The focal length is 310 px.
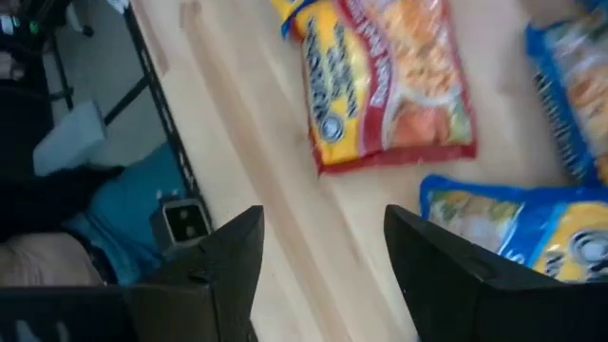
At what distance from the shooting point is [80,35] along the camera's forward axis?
1.903 metres

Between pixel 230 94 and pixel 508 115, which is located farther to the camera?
pixel 230 94

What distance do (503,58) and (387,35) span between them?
78 millimetres

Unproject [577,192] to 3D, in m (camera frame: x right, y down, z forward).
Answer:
(0.147, 0.012, 0.164)

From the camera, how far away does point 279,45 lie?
28.8cm

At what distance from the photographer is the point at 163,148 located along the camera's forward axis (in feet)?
1.221

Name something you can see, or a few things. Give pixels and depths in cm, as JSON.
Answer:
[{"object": "blue packet", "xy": [514, 233], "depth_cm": 17.1}, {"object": "red packet", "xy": [389, 85], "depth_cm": 21.3}]

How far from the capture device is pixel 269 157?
0.294 metres

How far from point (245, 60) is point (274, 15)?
0.050 meters

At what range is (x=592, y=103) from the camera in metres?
0.163

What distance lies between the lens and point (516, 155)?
0.652ft

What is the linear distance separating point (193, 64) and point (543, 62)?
0.315 meters

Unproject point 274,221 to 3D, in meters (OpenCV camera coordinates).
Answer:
(-0.026, 0.049, 0.291)

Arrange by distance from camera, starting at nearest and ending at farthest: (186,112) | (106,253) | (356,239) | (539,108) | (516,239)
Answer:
1. (516,239)
2. (539,108)
3. (356,239)
4. (186,112)
5. (106,253)

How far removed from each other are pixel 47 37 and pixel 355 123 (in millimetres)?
617

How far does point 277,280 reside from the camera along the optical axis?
0.948 feet

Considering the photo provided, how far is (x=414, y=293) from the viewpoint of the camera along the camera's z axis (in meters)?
0.085

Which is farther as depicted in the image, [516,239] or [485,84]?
[485,84]
